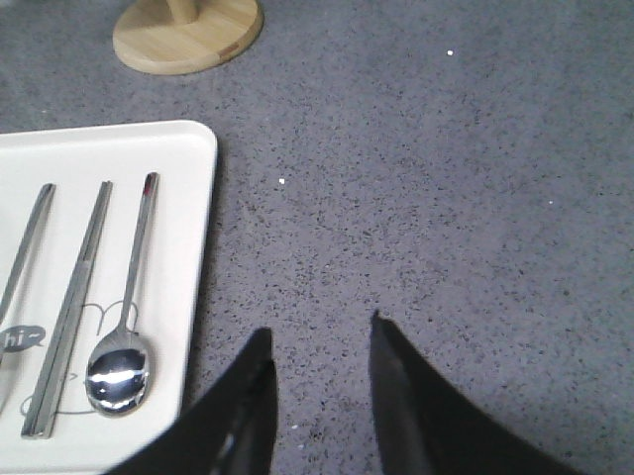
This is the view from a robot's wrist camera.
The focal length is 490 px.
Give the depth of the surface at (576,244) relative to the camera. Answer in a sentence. The z-distance from the camera to the surface at (576,244) is 314 millimetres.
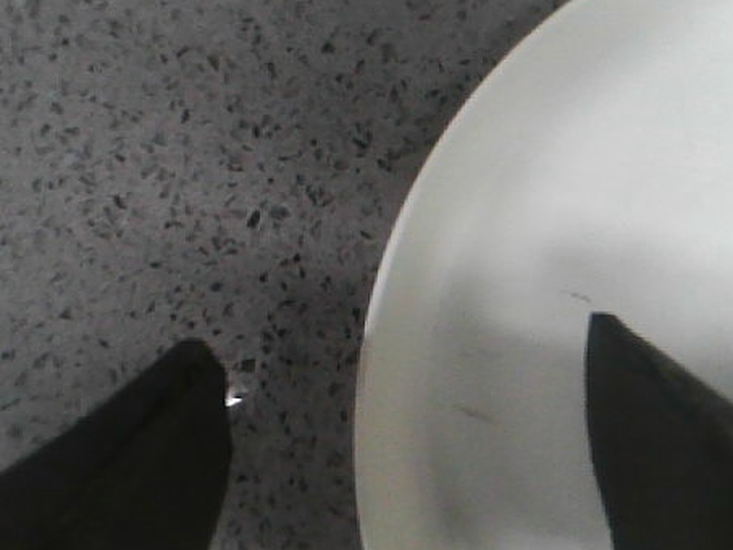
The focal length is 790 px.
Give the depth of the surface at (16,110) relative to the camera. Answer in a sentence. The z-distance from the camera to the surface at (16,110) is 163 millimetres.
